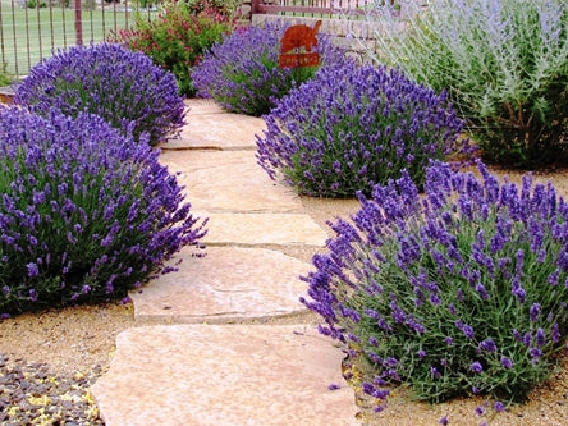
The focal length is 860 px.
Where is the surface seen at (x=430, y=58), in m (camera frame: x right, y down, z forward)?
(0.98, -1.04, 5.78)

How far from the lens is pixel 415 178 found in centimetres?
482

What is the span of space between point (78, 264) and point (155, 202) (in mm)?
417

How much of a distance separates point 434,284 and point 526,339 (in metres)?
0.28

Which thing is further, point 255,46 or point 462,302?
point 255,46

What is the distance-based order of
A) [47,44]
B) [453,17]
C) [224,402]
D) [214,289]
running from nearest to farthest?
[224,402], [214,289], [453,17], [47,44]

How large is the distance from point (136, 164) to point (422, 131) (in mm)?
1856

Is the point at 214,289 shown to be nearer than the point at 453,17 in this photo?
Yes

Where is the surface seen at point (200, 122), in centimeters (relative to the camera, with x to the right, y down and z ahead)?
(-72, -78, 736)

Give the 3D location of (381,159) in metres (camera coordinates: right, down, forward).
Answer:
(0.53, -0.29, 4.65)

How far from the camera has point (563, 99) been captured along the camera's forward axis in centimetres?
513

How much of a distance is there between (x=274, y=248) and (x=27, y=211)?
1.22 metres

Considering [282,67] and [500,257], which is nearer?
[500,257]

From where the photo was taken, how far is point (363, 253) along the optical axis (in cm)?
292

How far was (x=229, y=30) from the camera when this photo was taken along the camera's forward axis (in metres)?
9.90

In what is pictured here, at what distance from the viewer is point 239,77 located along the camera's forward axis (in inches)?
296

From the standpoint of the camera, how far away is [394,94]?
15.9 ft

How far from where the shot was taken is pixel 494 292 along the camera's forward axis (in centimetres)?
240

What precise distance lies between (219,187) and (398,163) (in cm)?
109

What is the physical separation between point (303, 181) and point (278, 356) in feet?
7.38

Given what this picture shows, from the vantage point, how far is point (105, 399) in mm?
2438

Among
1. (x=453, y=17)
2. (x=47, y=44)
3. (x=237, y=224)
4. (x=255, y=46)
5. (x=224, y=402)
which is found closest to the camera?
(x=224, y=402)

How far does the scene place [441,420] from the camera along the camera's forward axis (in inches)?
90.3
